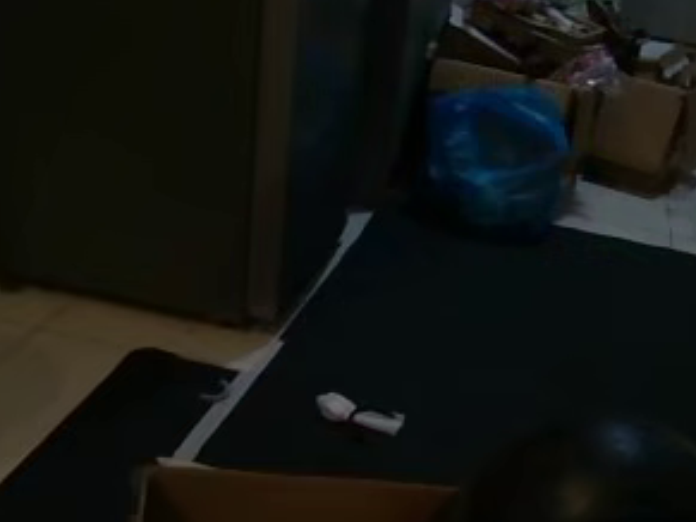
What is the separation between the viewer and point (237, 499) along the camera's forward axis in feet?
3.553

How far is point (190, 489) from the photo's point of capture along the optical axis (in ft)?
3.533

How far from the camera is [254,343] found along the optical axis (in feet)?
5.519

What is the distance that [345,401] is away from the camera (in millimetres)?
1515

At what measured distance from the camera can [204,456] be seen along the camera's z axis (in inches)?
54.37
